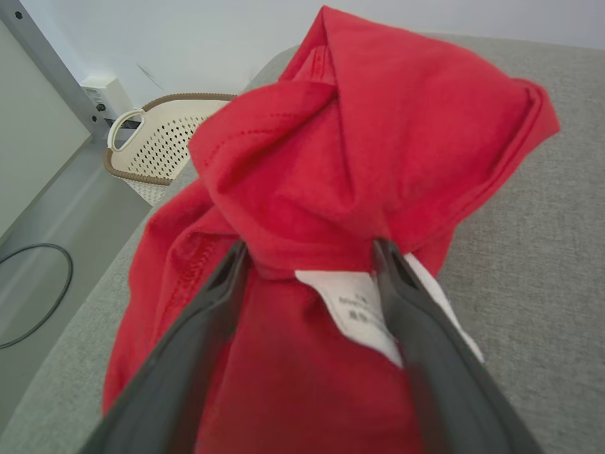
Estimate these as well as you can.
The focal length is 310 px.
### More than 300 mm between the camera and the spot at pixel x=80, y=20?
Yep

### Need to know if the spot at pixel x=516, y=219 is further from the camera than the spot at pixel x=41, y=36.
Nope

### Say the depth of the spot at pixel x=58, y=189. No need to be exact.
650 mm

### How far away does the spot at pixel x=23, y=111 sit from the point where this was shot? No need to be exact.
548 mm

